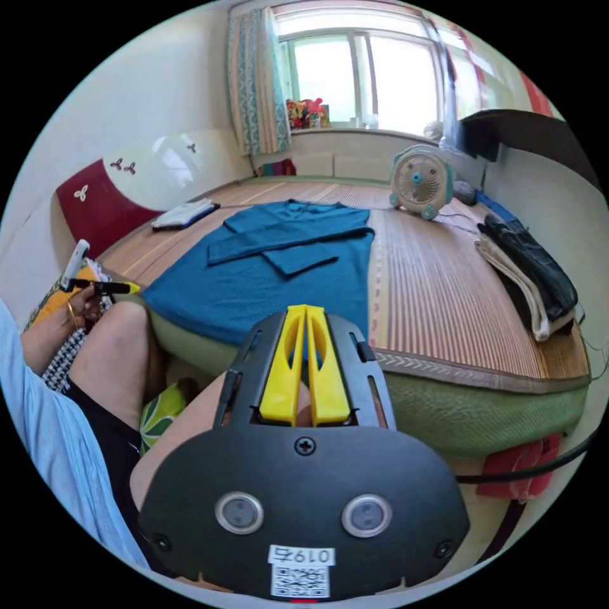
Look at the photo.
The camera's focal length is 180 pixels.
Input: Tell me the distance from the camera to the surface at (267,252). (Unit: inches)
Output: Maybe 28.4 in.
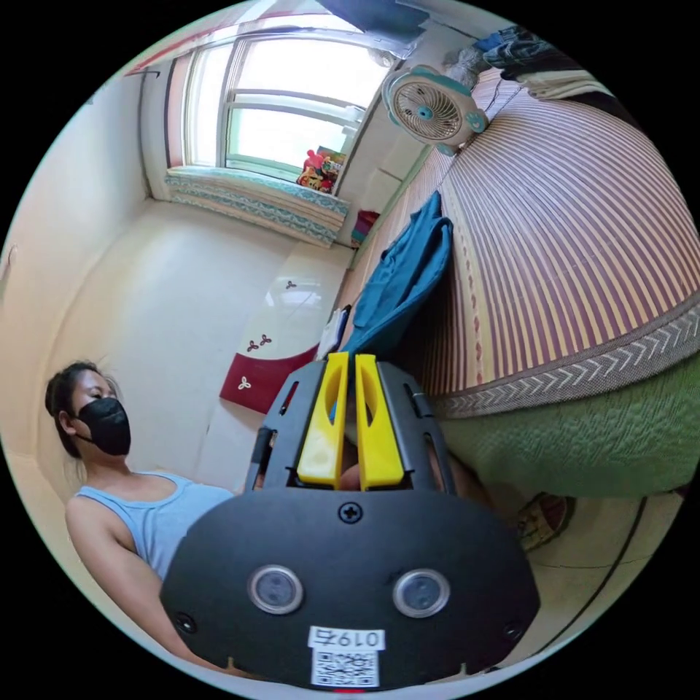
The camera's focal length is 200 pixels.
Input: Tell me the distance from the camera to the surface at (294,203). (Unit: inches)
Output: Maybe 101.3 in.
